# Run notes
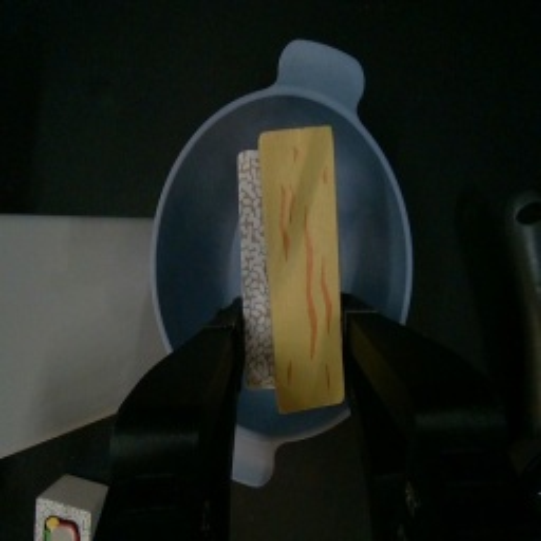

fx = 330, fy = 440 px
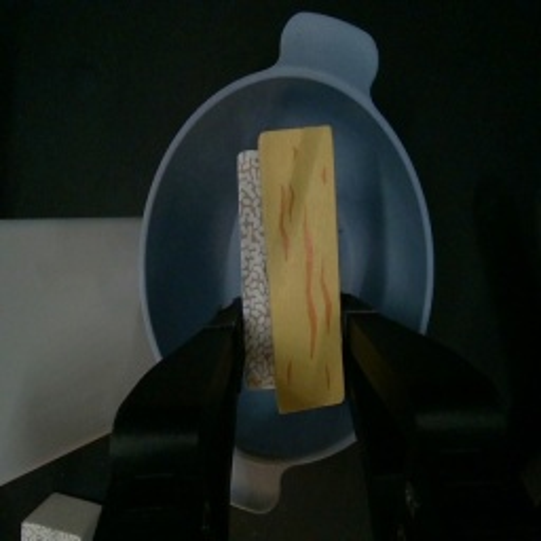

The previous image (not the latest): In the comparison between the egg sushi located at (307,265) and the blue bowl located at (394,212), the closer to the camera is the egg sushi.
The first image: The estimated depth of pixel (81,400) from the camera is 0.145 m.
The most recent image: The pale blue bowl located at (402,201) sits 0.139 m from the camera.
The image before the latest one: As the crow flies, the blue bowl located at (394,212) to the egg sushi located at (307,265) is 0.058 m.
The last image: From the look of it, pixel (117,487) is 0.070 m from the camera.
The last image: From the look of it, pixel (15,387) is 0.116 m from the camera.
